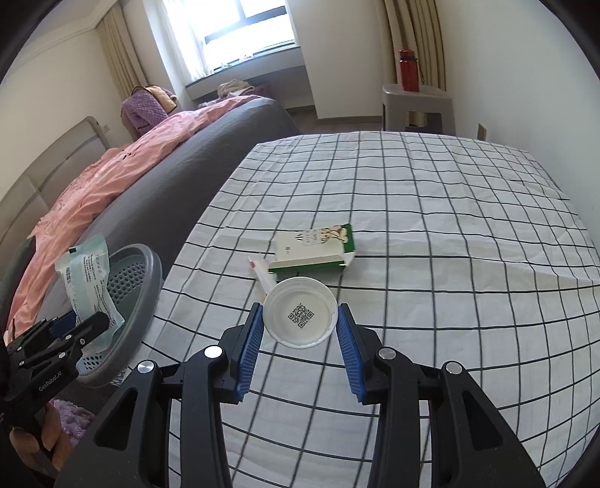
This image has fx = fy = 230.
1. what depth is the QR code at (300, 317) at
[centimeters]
Around 12.5 centimeters
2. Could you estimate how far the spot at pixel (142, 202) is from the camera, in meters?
Around 0.477 meters
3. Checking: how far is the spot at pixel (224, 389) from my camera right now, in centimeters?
Around 6.2 centimeters
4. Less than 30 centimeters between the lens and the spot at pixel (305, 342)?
Yes
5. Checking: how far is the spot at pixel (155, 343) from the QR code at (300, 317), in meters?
Around 0.202 meters
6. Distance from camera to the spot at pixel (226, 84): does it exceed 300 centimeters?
No
